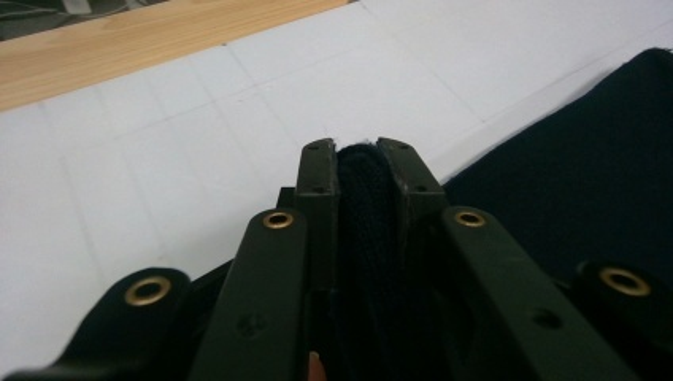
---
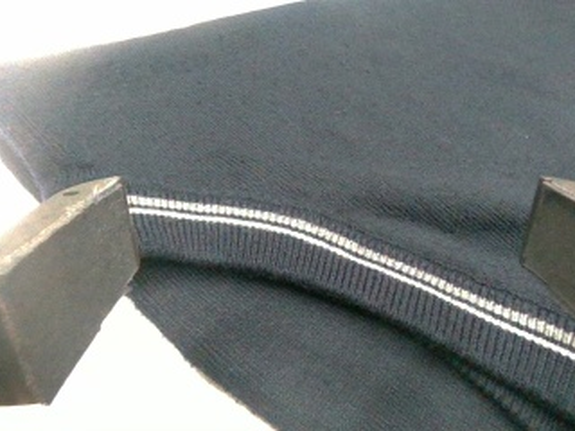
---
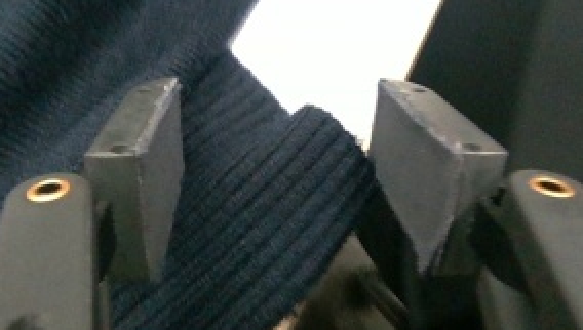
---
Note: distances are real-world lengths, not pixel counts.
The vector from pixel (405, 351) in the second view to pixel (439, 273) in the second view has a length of 27 mm.
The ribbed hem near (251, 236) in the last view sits 131 mm from the camera.
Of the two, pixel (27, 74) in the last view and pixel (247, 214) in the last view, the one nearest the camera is pixel (247, 214) in the last view.
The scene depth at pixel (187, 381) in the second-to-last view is 114 mm.
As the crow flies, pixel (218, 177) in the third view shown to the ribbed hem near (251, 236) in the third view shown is 20 mm.
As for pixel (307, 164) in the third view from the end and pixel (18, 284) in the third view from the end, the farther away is pixel (18, 284) in the third view from the end.
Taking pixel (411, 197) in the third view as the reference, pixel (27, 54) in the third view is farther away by 52 mm.
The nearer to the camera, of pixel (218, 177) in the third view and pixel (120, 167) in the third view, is pixel (120, 167) in the third view.
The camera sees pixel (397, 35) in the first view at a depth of 277 mm.
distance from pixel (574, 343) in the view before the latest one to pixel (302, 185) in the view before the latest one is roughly 109 mm
